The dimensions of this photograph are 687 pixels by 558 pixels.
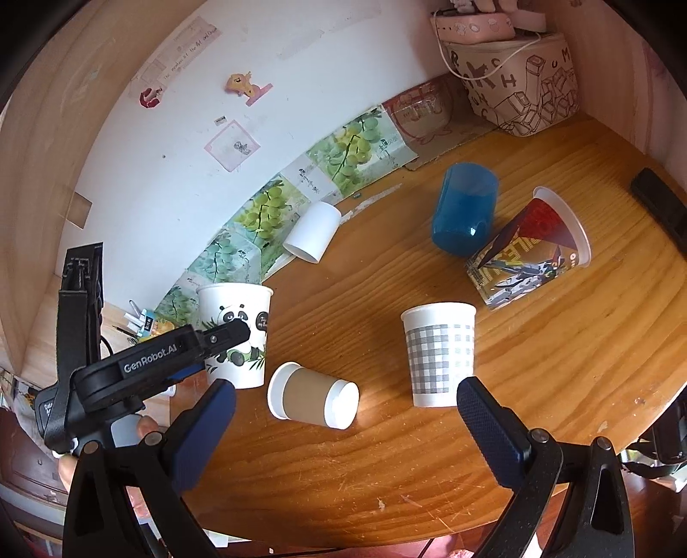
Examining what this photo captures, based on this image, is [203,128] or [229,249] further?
[229,249]

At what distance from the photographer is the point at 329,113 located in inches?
13.62

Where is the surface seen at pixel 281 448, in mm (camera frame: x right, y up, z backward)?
(-90, -197, -315)

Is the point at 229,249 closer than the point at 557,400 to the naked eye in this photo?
No

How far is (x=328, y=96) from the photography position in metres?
0.322

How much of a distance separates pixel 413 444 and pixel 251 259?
0.475 meters

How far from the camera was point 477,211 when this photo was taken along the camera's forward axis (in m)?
0.242

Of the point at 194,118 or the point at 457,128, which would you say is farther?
the point at 457,128

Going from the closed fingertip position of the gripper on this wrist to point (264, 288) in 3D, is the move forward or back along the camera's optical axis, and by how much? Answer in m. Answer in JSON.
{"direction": "forward", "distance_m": 0.081}

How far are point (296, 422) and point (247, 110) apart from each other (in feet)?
1.517

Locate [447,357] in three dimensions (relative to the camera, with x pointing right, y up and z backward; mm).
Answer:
(79, -43, -198)

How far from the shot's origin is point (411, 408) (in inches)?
9.88

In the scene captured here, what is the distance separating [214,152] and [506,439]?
488 millimetres

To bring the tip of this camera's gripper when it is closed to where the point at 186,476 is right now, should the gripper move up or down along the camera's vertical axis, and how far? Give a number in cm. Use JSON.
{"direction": "down", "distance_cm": 1.9}

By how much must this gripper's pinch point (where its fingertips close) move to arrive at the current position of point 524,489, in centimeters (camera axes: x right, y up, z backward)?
(4.5, -1.2, 8.5)

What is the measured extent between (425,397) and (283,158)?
0.414 metres

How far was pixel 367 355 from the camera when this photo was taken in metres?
0.305

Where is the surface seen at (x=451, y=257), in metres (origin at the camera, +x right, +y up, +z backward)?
(0.122, 0.054, -0.292)

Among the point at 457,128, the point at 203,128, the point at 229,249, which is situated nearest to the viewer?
the point at 203,128

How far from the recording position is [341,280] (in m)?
0.374

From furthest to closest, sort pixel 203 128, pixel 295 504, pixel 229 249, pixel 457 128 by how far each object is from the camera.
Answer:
pixel 229 249, pixel 457 128, pixel 203 128, pixel 295 504

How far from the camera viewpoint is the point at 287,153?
389 millimetres

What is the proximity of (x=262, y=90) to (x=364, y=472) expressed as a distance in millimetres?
526

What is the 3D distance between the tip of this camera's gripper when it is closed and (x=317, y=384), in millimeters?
144

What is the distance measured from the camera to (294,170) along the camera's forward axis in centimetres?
41.7

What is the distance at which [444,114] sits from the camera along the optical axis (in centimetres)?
37.3

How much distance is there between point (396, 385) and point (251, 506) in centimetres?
29.9
